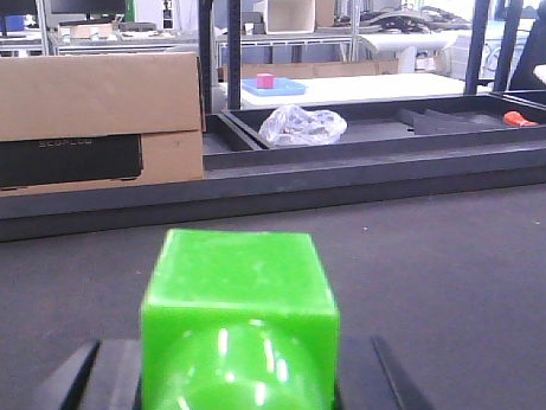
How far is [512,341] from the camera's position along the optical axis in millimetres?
692

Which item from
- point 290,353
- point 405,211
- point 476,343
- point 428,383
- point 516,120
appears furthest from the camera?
point 516,120

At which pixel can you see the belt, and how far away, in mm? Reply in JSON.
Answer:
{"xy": [475, 295], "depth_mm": 789}

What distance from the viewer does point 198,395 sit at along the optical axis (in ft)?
0.257

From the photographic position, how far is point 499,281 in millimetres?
831

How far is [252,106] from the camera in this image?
2.011m

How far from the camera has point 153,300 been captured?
0.089 m

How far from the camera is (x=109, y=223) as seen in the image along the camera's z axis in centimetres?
93.0

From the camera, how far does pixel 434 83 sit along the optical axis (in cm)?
248.5

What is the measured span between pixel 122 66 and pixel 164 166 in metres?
0.172

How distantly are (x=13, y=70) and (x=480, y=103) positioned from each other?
165.5 centimetres

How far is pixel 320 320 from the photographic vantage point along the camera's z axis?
8.9cm

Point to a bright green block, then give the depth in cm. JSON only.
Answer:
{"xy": [241, 289], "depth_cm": 9.3}

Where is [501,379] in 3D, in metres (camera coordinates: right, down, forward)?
(0.233, 0.180, 0.626)

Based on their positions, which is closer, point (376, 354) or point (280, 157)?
point (376, 354)

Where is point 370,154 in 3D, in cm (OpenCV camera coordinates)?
(20.6, -10.7, 127.2)

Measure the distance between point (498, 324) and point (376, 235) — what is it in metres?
0.271

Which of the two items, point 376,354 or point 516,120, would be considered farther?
point 516,120

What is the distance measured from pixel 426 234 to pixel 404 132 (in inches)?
36.90
